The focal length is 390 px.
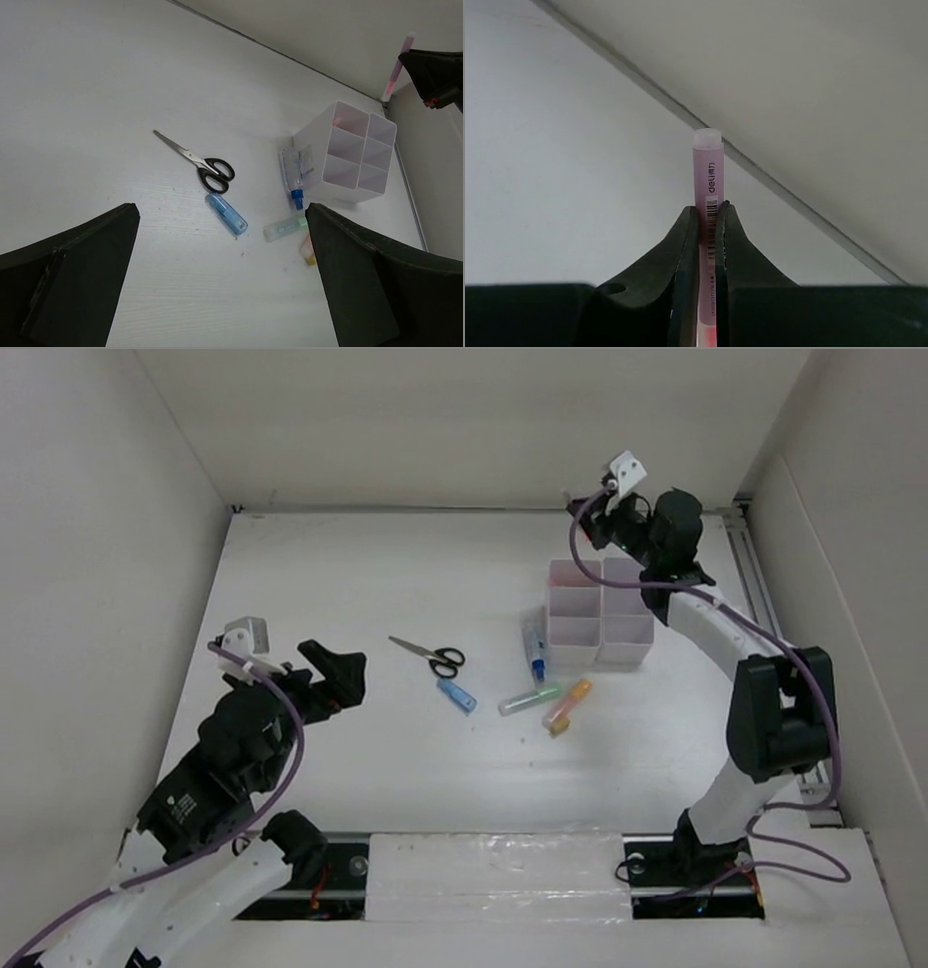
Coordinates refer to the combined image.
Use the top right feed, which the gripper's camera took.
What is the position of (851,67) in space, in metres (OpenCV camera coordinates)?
(0.144, -0.098, 0.347)

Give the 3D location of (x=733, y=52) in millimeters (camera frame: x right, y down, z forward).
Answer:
(43, -141, 444)

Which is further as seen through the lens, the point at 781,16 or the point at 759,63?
the point at 759,63

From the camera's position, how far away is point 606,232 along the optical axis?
424 mm

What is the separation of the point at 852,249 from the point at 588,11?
20.84 inches

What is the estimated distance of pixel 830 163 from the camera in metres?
0.430

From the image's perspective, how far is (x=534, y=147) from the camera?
0.479m

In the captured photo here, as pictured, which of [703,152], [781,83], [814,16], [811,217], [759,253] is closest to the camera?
[759,253]

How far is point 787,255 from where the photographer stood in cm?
43.6

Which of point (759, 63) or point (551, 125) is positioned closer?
point (759, 63)

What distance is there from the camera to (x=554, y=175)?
45.9 cm

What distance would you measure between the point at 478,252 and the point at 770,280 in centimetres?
39.2

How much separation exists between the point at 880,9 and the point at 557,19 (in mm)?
529

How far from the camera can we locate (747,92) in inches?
18.24

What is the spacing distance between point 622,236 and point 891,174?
0.289 meters

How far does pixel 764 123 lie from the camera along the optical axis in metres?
0.472

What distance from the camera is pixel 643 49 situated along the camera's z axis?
0.571 m

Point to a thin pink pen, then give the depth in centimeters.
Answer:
(708, 172), 14.1 centimeters
